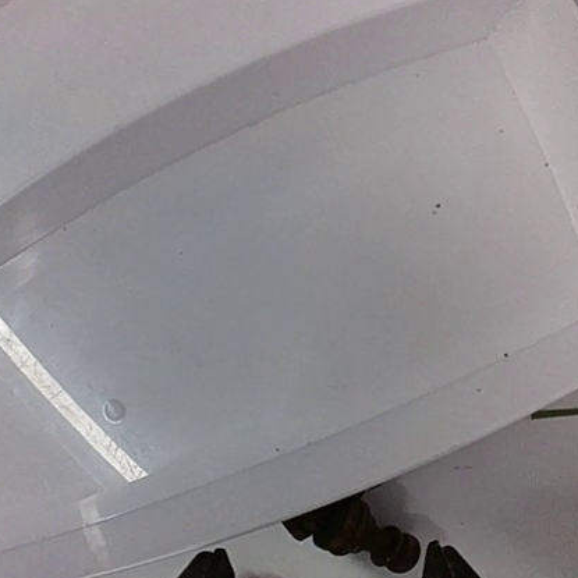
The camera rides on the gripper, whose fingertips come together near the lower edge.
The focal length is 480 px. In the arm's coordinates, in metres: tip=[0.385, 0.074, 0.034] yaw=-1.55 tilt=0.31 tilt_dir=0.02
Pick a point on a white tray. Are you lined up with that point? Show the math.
White tray: pixel (339, 289)
Going straight down, the gripper lands at: (324, 531)
Gap right in the image ≈ 0.005 m
Gap up in the image ≈ 0.059 m
Image right, in the arm's axes = (cos(yaw), sin(yaw)) = (cos(-1.55), sin(-1.55)) = (0.021, -1.000)
Image up, in the arm's axes = (-sin(yaw), cos(yaw)) = (1.000, 0.021)
Move = gap right × image right + gap up × image up = 0.005 × (0.021, -1.000) + 0.059 × (1.000, 0.021) = (0.059, -0.004) m
Target = tip + move = (0.385, 0.074) + (0.059, -0.004) = (0.444, 0.070) m
Length of the move = √(0.059² + (-0.004)²) = 0.059 m
Lined up (within 0.02 m)? 0.059 ≥ 0.02, so no
